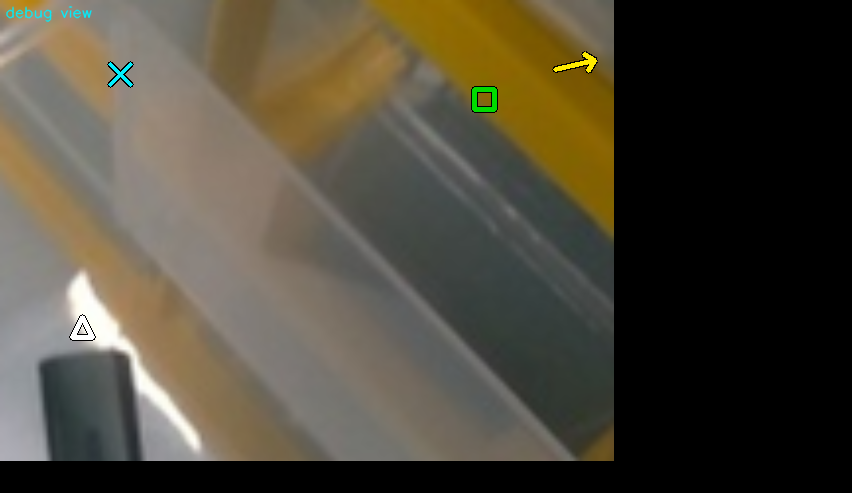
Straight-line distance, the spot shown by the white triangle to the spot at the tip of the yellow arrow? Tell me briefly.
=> Straight line: 22.7 centimetres.
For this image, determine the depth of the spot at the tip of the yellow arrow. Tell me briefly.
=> 12.0 centimetres, roughly.
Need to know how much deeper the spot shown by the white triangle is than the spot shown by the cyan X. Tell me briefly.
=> by 16.6 centimetres
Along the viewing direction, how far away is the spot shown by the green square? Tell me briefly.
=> About 12.6 centimetres.
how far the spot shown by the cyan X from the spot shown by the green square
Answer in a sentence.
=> It's about 5.6 centimetres.
